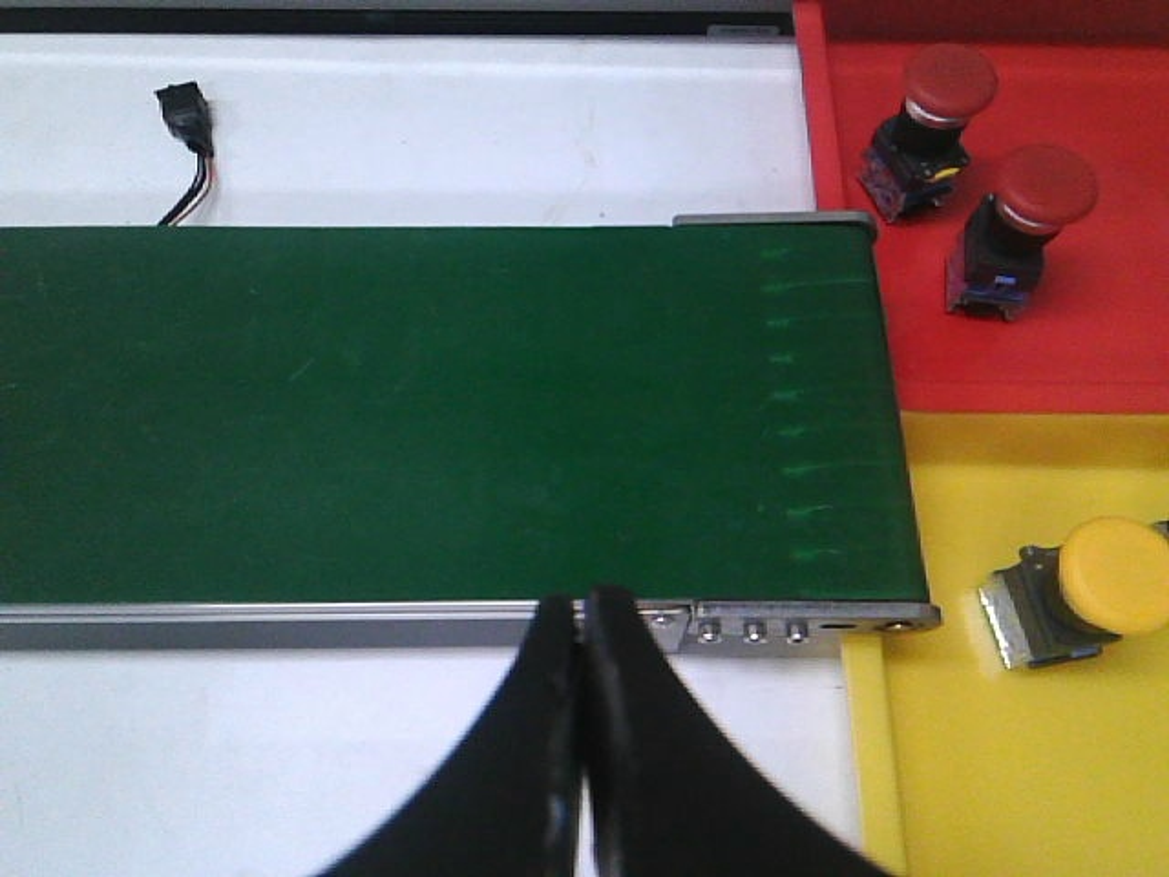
Between the yellow button near (1115, 558) and the yellow tray near (996, 771), the object deeper in the scene is the yellow tray.
